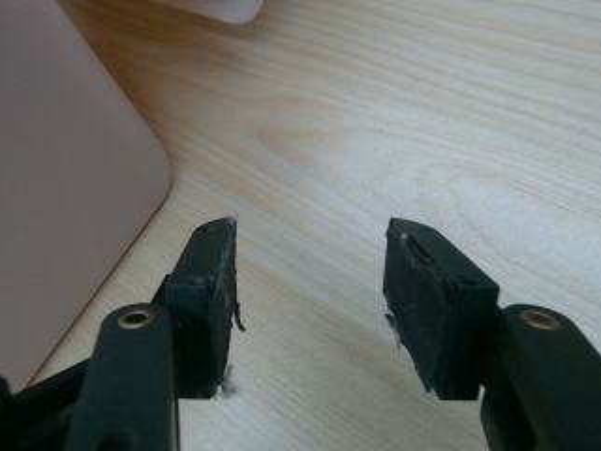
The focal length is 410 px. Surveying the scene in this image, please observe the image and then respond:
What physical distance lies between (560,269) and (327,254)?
82mm

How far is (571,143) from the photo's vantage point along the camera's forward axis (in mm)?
167

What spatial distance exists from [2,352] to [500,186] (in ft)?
0.642

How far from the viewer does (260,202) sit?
17.6 cm

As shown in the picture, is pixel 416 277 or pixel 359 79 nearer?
pixel 416 277

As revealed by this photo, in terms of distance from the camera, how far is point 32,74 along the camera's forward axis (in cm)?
11.6

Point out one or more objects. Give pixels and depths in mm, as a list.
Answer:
- wood grain (459, 121): 177 mm

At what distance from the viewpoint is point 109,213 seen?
15.9 centimetres

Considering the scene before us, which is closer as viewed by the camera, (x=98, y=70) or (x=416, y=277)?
(x=416, y=277)

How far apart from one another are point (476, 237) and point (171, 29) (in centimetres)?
19.4

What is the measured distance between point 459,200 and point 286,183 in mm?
70

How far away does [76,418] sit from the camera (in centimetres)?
4.9

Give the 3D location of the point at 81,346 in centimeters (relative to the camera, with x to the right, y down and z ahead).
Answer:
(-9.0, 5.0, 16.2)

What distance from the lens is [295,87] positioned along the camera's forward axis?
19.8 cm

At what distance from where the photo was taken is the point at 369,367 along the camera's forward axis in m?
0.145

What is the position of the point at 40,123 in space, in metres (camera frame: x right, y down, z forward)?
(-0.082, -0.032, 0.123)

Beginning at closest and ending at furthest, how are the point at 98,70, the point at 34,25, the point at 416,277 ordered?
the point at 416,277
the point at 34,25
the point at 98,70

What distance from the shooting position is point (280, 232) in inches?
6.67
